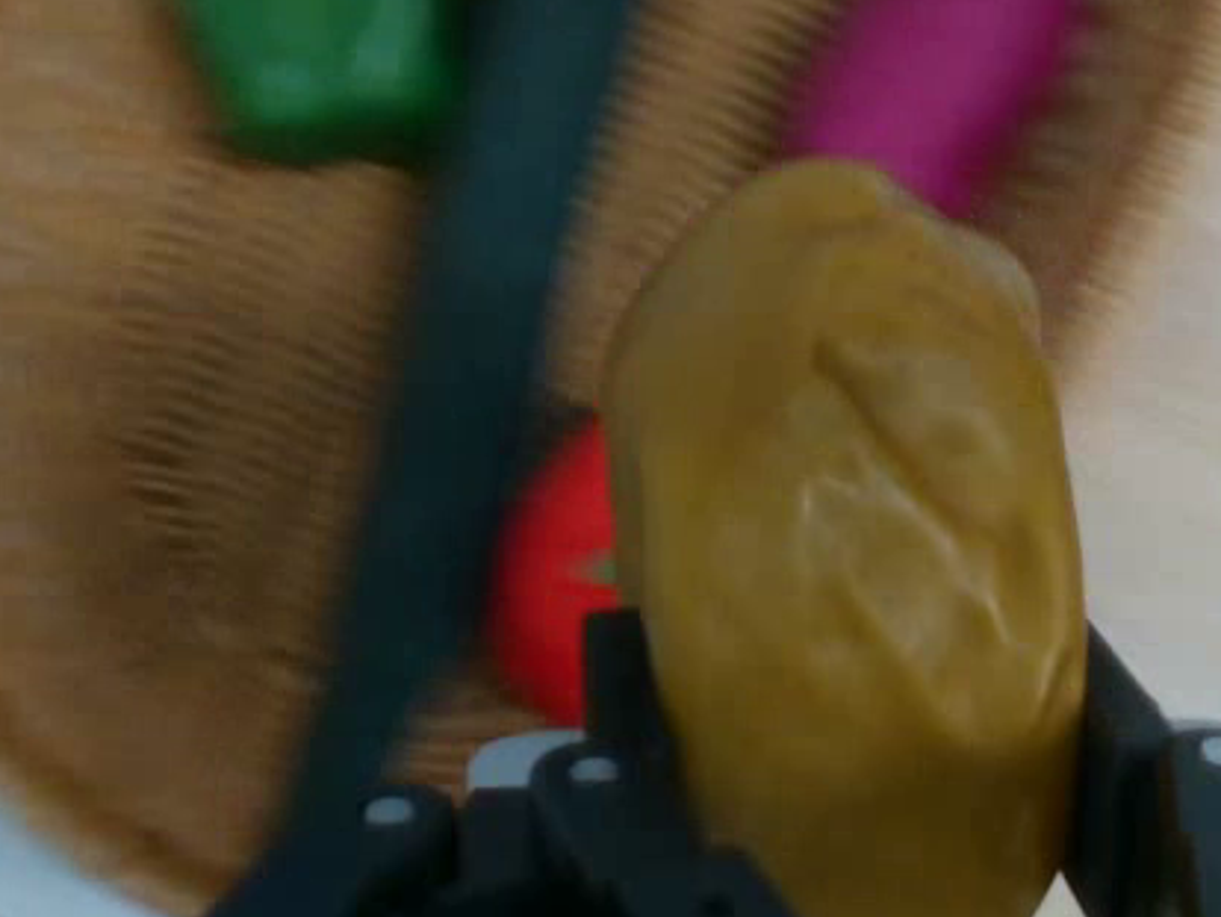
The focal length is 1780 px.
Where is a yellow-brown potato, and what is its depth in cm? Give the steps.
Location: (859, 561)
Edges: (638, 606), (1078, 537)
Size in the image = √((1078 − 638)² + (606 − 537)²) = 445 px
Actual size ≈ 4.1 cm
Depth = focal length × actual size ÷ size in the image = 1780 × 4.1 ÷ 445 = 16.4 cm
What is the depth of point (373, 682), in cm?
37.2
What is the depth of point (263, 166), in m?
0.44
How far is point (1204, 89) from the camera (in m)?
0.36
